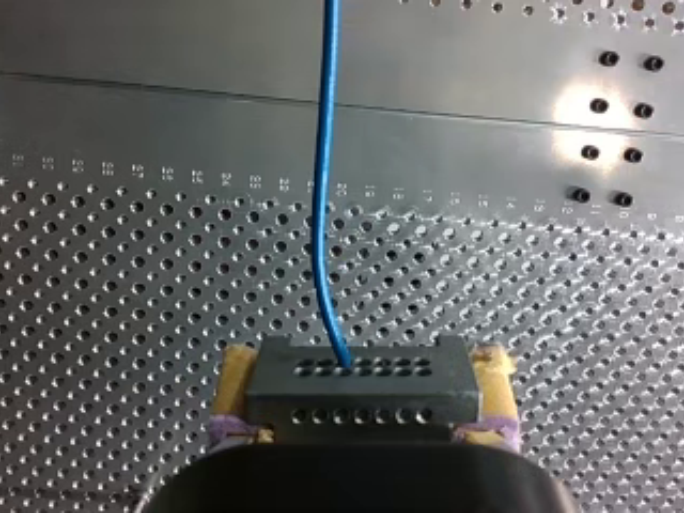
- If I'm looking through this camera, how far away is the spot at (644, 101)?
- 40.3 centimetres
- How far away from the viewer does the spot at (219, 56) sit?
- 39.8 centimetres
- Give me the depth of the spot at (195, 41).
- 39.6 centimetres
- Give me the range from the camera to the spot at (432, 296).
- 43.7 centimetres
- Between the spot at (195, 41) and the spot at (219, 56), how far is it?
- 1.6 centimetres
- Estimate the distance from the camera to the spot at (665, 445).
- 47.0 centimetres
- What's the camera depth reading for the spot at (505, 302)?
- 44.1 centimetres
